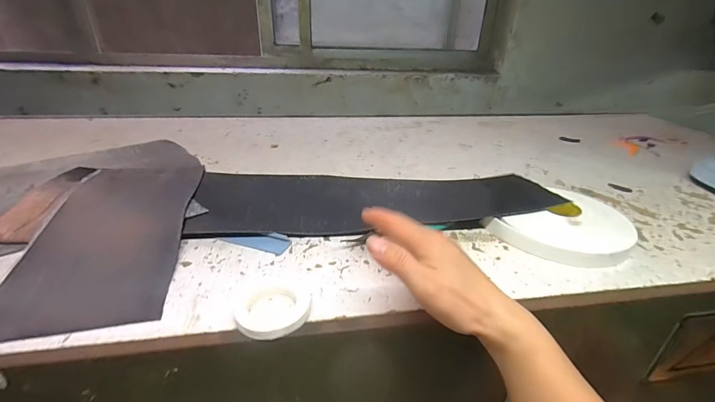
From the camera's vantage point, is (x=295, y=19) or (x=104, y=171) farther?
(x=295, y=19)

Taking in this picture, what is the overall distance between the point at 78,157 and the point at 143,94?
109.7 centimetres

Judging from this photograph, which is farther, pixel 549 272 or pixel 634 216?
pixel 634 216

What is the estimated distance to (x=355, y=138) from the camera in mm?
694

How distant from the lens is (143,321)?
28.5cm

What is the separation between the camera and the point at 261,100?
1.554 m

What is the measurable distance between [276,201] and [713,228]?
54.6cm

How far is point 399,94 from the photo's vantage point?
162.4cm

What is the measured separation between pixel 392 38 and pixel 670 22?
1193 mm

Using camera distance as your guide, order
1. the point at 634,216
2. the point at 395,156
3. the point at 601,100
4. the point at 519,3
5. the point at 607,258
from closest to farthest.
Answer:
the point at 607,258
the point at 634,216
the point at 395,156
the point at 519,3
the point at 601,100

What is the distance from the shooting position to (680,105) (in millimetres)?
1712

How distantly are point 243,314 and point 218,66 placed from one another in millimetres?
1491

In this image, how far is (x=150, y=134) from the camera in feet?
2.198

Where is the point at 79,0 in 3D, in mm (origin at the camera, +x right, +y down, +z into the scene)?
(-1079, -778, 1394)

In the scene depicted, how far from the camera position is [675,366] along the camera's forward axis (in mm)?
382

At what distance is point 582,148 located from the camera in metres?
0.687

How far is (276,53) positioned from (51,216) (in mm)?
1388

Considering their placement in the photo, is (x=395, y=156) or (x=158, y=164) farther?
(x=395, y=156)

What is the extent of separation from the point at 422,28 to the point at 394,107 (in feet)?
1.206

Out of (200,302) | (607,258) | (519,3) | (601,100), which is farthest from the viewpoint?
(601,100)

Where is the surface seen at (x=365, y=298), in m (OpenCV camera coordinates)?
(0.007, 0.087, 0.314)

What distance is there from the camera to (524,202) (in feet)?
1.377

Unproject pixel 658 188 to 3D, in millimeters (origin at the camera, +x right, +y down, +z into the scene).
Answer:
(460, -19, 533)
